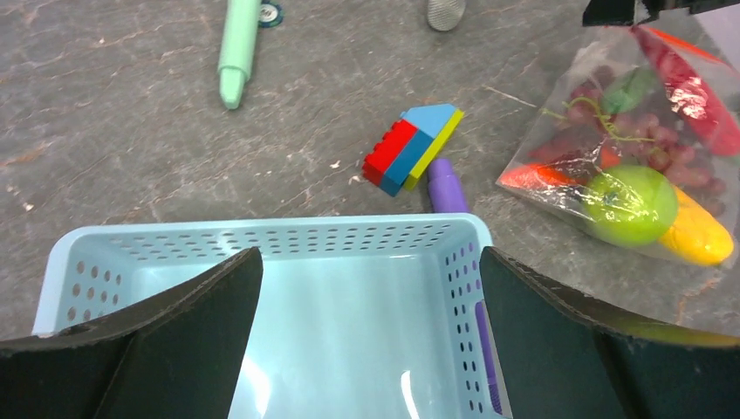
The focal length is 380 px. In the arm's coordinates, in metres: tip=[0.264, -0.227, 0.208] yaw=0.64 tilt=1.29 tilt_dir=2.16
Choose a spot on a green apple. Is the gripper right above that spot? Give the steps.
Green apple: at (630, 201)
Where the gripper would land: (336, 320)
Gap right in the picture ≈ 0.254 m
Gap up in the picture ≈ 0.096 m
Picture right, in the arm's axes = (cos(yaw), sin(yaw)) = (cos(0.64), sin(0.64)) = (0.802, 0.597)
Picture up, in the arm's axes = (-sin(yaw), cos(yaw)) = (-0.597, 0.802)
Move = gap right × picture right + gap up × picture up = 0.254 × (0.802, 0.597) + 0.096 × (-0.597, 0.802) = (0.146, 0.229) m
Goal = tip + move = (0.264, -0.227) + (0.146, 0.229) = (0.410, 0.002) m
Length of the move = √(0.146² + 0.229²) = 0.272 m
Lined up (within 0.02 m)? 0.272 ≥ 0.02, so no
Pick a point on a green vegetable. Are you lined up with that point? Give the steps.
Green vegetable: at (638, 83)
Where the gripper would land: (336, 320)
Gap right in the picture ≈ 0.273 m
Gap up in the picture ≈ 0.207 m
Picture right, in the arm's axes = (cos(yaw), sin(yaw)) = (cos(0.64), sin(0.64)) = (0.802, 0.597)
Picture up, in the arm's axes = (-sin(yaw), cos(yaw)) = (-0.597, 0.802)
Move = gap right × picture right + gap up × picture up = 0.273 × (0.802, 0.597) + 0.207 × (-0.597, 0.802) = (0.095, 0.329) m
Goal = tip + move = (0.264, -0.227) + (0.095, 0.329) = (0.359, 0.102) m
Length of the move = √(0.095² + 0.329²) = 0.342 m
Lined up (within 0.02 m)? 0.342 ≥ 0.02, so no
